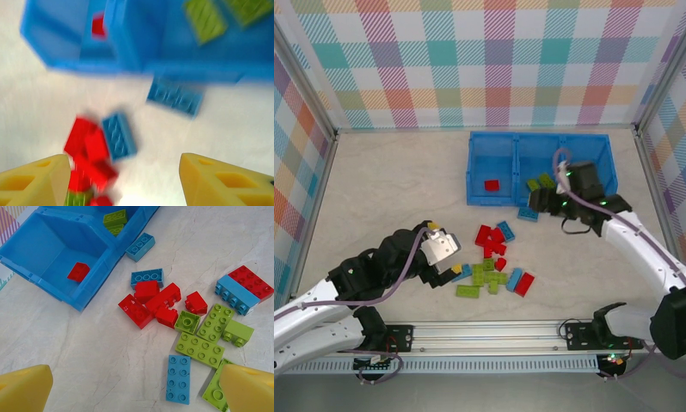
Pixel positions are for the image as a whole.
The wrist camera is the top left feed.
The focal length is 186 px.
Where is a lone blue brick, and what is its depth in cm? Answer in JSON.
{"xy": [175, 97], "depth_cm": 22.9}
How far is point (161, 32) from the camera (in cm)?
26.0
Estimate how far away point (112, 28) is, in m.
0.181
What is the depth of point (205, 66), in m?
0.186
